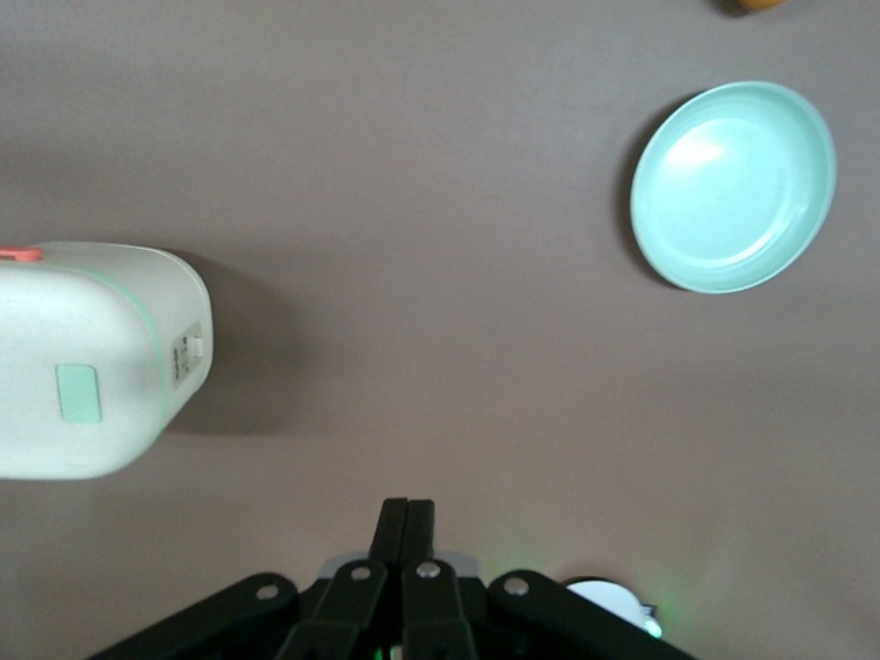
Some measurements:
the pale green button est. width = 2.6 centimeters
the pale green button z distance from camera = 36.4 centimeters
